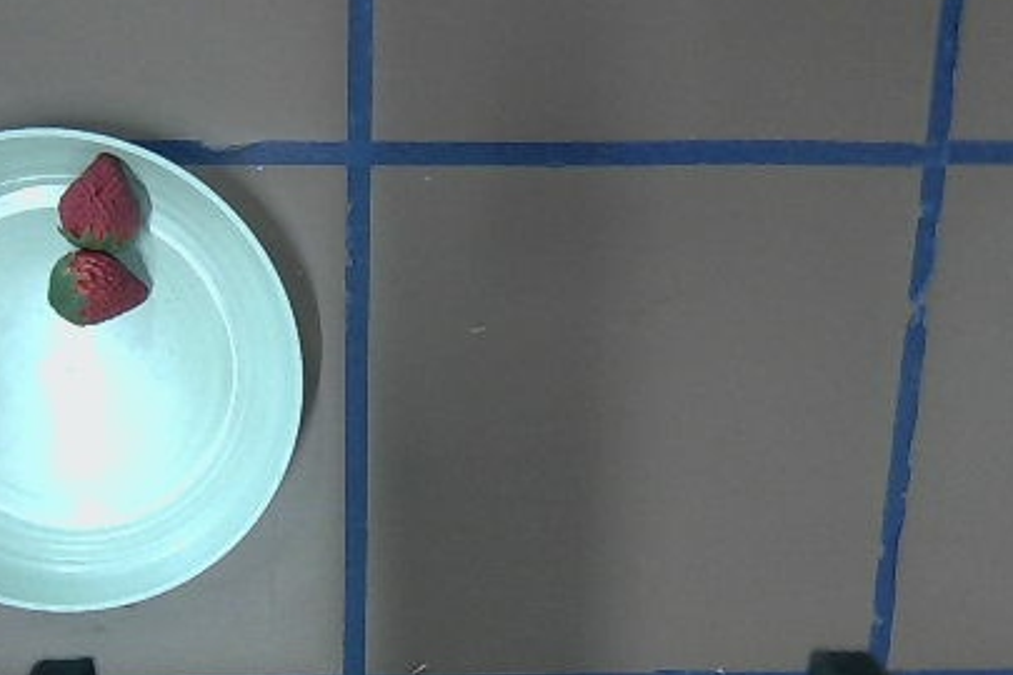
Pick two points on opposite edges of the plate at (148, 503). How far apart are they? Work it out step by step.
Physical span: about 19.6 cm
Edge pixels: (55, 128), (55, 611)
Apparent span = 611 - 128 = 483 px
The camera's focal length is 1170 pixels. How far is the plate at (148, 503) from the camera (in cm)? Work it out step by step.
Distance from the camera = focal length * physical span / apparent span = 1170 * 19.6 / 483 = 47.5 cm
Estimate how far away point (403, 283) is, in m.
0.488
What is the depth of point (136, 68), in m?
0.466
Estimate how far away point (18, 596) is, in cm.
48.6
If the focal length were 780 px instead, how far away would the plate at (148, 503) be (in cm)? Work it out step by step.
Distance from the camera = focal length * physical span / apparent span = 780 * 19.6 / 483 = 31.7 cm
